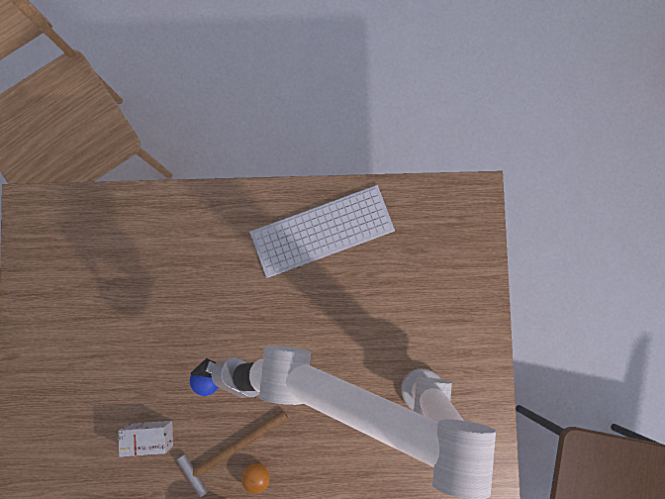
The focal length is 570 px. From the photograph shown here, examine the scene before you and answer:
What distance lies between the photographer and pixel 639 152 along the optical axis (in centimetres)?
239.1

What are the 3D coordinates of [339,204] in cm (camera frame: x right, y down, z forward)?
(1.9, -11.8, 150.4)

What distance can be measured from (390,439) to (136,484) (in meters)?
0.886

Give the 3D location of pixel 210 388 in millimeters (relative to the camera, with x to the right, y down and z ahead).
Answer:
(-261, 297, 1221)

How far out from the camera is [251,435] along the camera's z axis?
1.442 meters

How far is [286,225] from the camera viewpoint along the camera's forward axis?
4.910 ft

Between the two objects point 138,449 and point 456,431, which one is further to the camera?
point 138,449

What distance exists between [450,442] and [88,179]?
5.006 feet

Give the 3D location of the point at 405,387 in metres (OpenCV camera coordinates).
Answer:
(0.183, 0.347, 1.450)

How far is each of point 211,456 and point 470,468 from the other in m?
0.851

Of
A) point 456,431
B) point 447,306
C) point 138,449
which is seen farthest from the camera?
point 447,306

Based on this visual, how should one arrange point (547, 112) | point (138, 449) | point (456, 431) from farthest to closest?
1. point (547, 112)
2. point (138, 449)
3. point (456, 431)

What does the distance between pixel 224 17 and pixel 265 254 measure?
4.521 ft

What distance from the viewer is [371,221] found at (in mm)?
1502

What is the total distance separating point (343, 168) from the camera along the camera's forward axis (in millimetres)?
2361

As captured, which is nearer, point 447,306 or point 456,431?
point 456,431

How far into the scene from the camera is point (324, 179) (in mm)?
1526

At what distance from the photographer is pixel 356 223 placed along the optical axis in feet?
4.923

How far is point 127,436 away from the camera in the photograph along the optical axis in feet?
4.541

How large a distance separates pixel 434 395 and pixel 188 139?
1.602m

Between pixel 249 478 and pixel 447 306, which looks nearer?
pixel 249 478

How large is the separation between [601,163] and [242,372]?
75.33 inches

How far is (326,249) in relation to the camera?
58.79 inches
